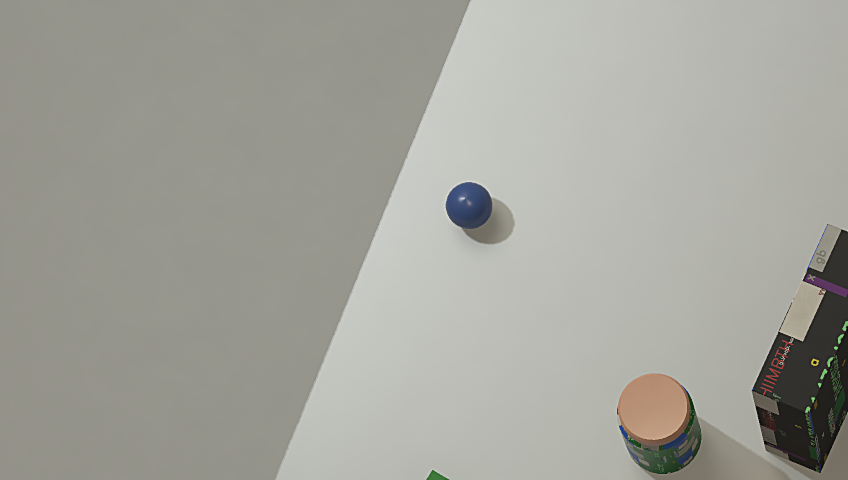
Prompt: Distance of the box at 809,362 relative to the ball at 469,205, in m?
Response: 0.4

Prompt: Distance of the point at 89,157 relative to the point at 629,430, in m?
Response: 1.2

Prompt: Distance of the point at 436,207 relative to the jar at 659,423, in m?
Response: 0.3

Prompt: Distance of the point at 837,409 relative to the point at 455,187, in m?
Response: 0.4

